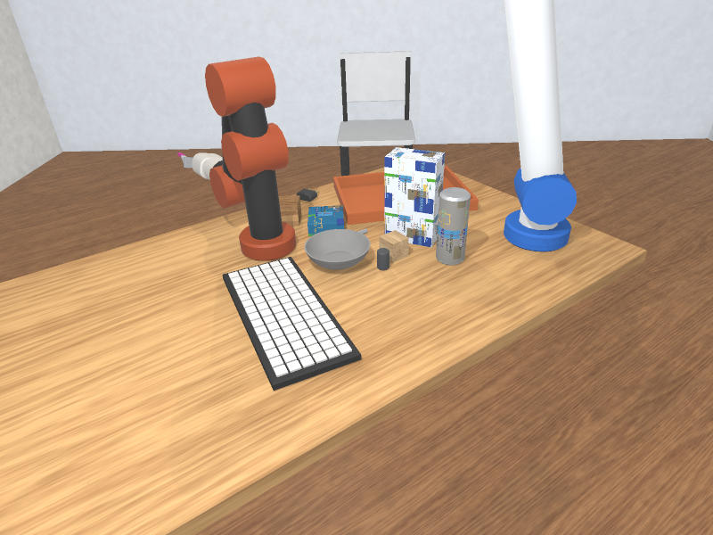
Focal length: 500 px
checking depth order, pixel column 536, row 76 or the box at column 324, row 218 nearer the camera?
pixel column 536, row 76

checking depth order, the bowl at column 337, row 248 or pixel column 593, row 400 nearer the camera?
the bowl at column 337, row 248

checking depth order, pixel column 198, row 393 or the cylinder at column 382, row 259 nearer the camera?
pixel column 198, row 393

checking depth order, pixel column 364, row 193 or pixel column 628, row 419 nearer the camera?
pixel column 364, row 193

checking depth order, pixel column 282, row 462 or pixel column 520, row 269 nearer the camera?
pixel column 282, row 462

